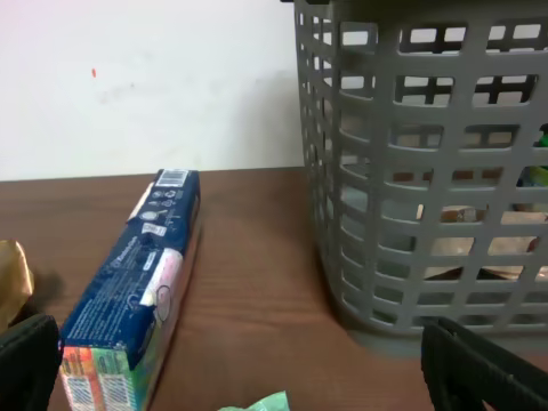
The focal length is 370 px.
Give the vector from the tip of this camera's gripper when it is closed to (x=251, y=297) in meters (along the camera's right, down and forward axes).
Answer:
(-0.013, 0.056, 0.268)

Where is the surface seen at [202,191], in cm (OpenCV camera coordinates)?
(-11.0, -2.2, 56.3)

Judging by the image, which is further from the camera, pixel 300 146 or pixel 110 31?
pixel 300 146

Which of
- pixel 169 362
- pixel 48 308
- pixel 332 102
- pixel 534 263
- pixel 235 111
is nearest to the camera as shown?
pixel 332 102

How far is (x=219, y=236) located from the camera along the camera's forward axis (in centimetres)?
45.3

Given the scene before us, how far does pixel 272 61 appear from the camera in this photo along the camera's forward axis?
0.56 m

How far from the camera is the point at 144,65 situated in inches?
21.25

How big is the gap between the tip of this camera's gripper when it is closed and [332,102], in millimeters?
155

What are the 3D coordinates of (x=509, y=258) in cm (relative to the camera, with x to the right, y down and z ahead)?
(14.0, 3.2, 23.4)

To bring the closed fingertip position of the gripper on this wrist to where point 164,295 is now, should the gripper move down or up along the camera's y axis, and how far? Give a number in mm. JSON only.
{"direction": "down", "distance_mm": 34}

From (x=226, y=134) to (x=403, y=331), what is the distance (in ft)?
1.39

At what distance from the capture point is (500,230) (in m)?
0.22

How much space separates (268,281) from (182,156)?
316 mm

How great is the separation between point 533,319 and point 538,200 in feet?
0.38

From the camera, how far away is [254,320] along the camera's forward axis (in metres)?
0.34

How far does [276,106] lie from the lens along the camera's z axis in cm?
58.8

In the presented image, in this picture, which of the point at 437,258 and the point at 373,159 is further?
the point at 437,258

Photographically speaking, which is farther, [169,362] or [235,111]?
[235,111]

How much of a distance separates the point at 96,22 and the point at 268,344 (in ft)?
1.62

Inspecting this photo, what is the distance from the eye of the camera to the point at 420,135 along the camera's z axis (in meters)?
0.21

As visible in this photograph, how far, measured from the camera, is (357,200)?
0.25 metres

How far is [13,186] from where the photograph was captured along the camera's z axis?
1.890ft

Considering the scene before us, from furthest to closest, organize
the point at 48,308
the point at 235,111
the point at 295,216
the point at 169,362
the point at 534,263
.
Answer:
the point at 235,111 > the point at 295,216 > the point at 48,308 > the point at 169,362 > the point at 534,263

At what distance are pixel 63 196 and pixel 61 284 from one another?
8.91 inches

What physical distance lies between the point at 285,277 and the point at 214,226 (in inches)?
5.25

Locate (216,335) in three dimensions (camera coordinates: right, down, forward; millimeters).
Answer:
(-51, 113, 320)

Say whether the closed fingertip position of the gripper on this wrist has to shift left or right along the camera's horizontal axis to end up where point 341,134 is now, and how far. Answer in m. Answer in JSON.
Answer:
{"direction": "right", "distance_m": 0.048}
